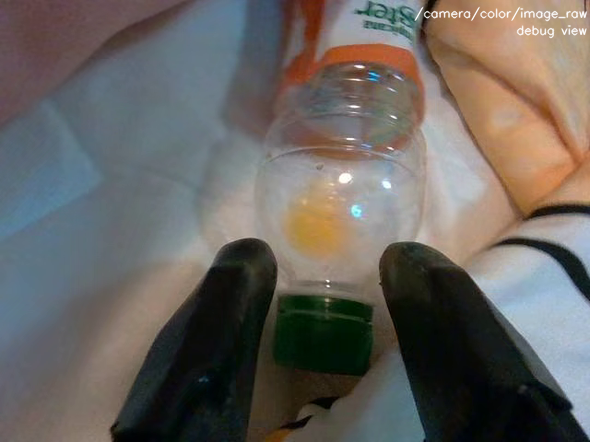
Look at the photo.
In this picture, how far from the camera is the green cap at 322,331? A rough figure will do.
Around 106 millimetres.
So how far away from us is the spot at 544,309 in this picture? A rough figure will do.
Around 102 millimetres.
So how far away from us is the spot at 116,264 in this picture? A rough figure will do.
Around 110 millimetres.
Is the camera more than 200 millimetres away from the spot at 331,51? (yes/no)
No.
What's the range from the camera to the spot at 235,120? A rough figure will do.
Around 135 millimetres.
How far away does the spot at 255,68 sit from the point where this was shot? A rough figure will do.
Around 142 millimetres.
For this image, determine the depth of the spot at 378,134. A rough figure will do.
Around 115 millimetres.
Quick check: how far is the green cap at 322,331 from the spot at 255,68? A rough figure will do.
Around 100 millimetres.
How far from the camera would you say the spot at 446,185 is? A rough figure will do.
Around 155 millimetres.
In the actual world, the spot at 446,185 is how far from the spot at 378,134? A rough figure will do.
Around 56 millimetres.
